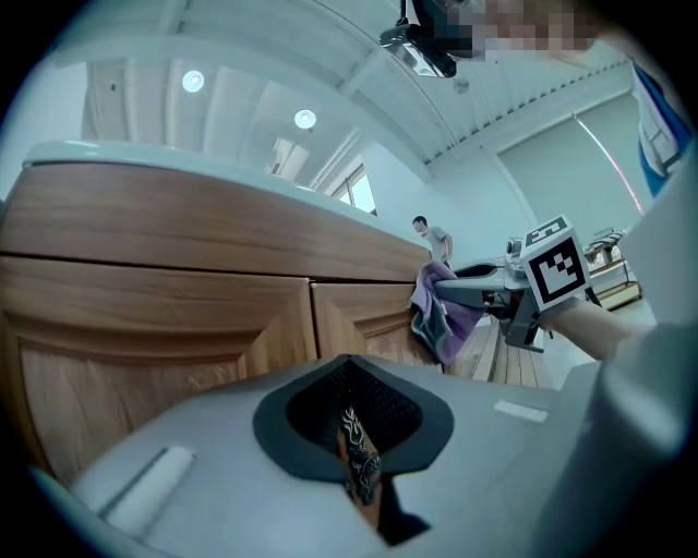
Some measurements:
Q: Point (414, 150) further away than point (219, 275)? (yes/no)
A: yes
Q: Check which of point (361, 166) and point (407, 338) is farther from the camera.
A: point (361, 166)
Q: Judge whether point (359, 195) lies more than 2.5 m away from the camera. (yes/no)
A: yes
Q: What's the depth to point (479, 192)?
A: 1.95 m
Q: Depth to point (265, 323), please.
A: 0.10 m
